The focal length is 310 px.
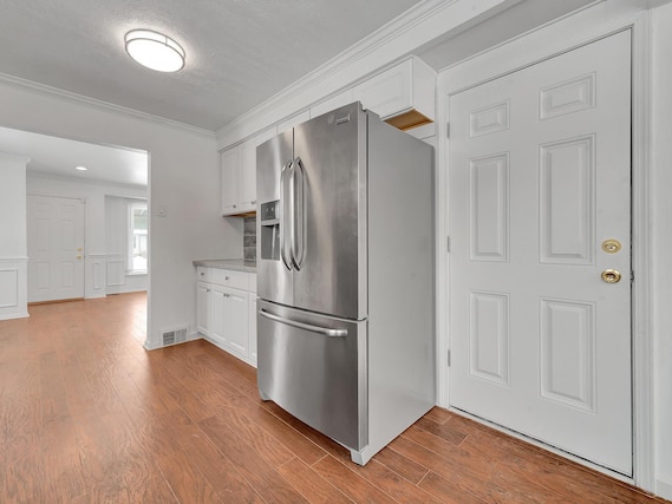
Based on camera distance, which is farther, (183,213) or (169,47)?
(183,213)

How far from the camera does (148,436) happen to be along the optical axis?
1.70 metres

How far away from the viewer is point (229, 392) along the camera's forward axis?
226 cm

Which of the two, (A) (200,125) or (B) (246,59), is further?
(A) (200,125)

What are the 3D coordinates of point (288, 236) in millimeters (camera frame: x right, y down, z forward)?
(-281, -90, 1762)

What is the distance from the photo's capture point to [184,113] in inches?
122

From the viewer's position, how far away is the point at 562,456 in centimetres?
165

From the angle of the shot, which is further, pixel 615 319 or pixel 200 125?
pixel 200 125

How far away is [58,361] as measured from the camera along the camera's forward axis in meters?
2.74

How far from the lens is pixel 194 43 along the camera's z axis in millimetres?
1982

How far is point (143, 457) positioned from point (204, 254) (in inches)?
93.4

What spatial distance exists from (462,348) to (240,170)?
2.79 m

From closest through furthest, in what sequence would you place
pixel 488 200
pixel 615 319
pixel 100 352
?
pixel 615 319, pixel 488 200, pixel 100 352

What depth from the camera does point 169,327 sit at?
3256 millimetres

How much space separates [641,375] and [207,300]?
3.33m

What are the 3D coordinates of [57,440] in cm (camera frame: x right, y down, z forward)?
(-156, 105, 162)

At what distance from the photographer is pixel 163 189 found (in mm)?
3233

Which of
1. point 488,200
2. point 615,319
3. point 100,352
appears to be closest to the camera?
point 615,319

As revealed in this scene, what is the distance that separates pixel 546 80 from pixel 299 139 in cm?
136

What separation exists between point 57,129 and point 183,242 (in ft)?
4.83

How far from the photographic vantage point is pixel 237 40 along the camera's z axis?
6.51 ft

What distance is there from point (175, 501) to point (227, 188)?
3017 millimetres

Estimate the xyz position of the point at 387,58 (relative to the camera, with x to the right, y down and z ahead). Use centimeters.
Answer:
(32, -122, 194)
